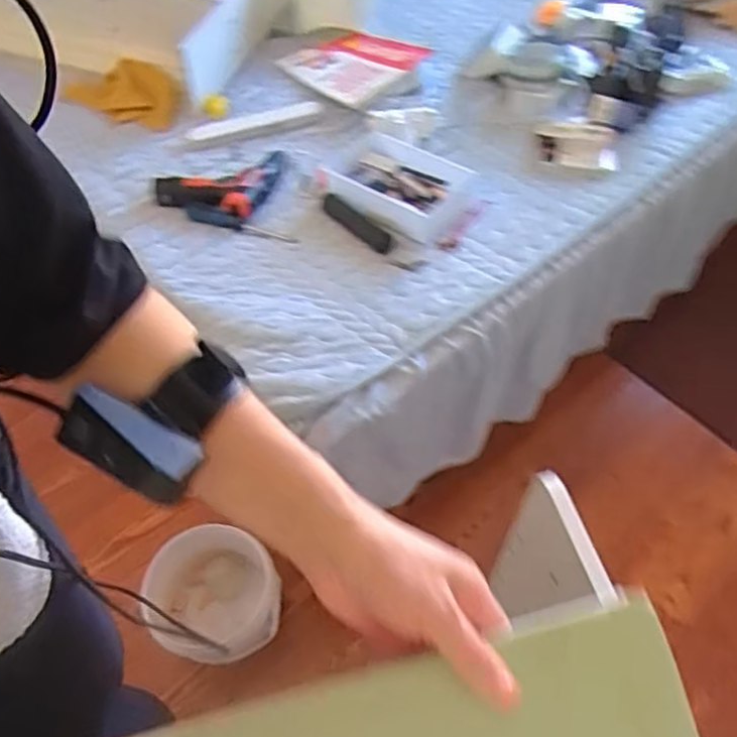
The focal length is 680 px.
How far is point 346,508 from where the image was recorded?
344 millimetres

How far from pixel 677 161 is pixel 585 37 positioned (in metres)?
0.396

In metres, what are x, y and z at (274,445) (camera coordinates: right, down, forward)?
(-0.049, 0.040, 0.358)

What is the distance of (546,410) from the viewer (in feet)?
4.614

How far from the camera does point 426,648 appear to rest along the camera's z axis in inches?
13.44

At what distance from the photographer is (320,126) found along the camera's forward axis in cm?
126.1

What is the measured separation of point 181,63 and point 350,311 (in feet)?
2.175

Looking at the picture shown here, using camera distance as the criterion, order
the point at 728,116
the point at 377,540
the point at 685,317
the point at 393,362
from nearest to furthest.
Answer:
the point at 377,540 < the point at 393,362 < the point at 728,116 < the point at 685,317

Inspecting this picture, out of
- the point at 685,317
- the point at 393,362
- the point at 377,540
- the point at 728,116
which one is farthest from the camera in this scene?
the point at 685,317

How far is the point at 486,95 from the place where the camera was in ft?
4.299

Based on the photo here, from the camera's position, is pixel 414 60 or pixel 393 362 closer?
pixel 393 362

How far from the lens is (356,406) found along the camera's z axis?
868 millimetres

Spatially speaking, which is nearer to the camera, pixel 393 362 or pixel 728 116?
pixel 393 362

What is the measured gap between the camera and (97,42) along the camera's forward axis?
1320 mm

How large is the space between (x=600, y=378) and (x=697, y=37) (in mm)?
749

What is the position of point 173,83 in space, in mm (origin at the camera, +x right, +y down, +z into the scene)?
(-372, -545, 1298)

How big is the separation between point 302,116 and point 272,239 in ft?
1.100

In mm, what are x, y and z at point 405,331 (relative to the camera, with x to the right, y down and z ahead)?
(52, -51, 935)

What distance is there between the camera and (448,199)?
3.705 ft

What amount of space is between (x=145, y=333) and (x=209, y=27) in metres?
1.180

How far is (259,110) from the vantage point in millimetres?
1330

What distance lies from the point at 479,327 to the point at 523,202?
11.65 inches
